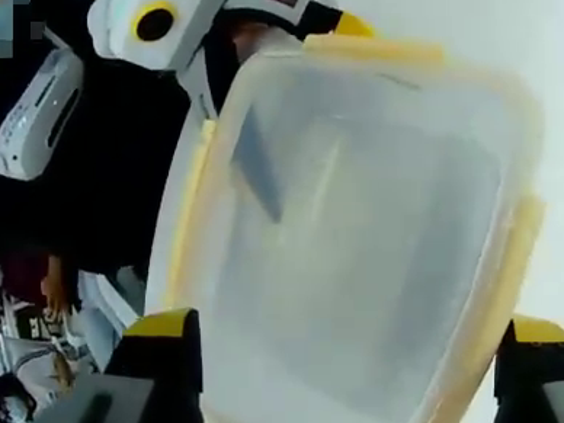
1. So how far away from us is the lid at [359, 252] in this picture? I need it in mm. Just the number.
182
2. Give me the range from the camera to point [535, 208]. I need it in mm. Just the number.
72
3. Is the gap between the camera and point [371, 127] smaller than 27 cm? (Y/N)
Y.
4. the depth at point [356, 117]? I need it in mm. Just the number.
191
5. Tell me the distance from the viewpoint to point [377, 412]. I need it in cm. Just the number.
16.5
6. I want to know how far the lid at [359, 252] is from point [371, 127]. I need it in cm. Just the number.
7.9
